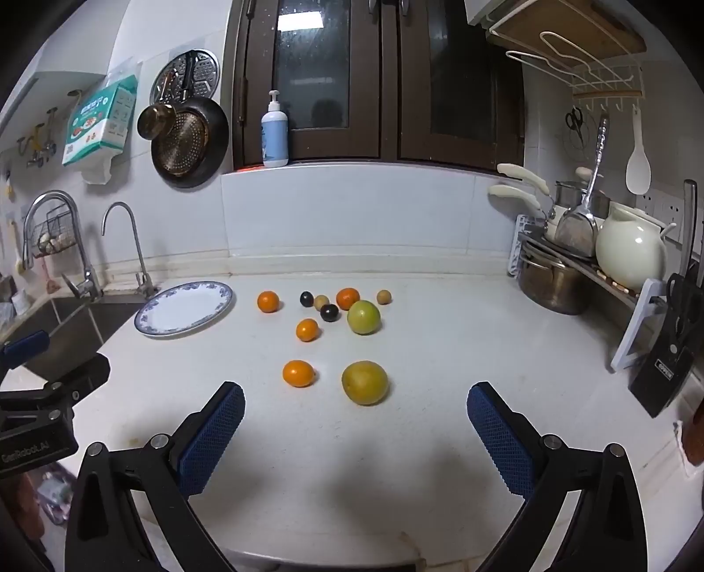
Estimate the true distance between pixel 295,170 and the pump bottle seen at 275,132. Report lengths in cm. Reply in plain English. Answer: 10.5cm or so.
Estimate the true distance between the pot rack seen at 572,264 and the yellow pear seen at 364,382. Report lengths in cm. Reply in plain English. Answer: 45.3cm or so.
Estimate the true distance between the orange seen at 298,373 and the green apple seen at 364,317. Report lengths in cm. Reply in plain English. Answer: 13.5cm or so.
Estimate the true distance between pixel 251,179 and pixel 151,368. Report lengths in cm. Reply in plain English. Answer: 44.5cm or so.
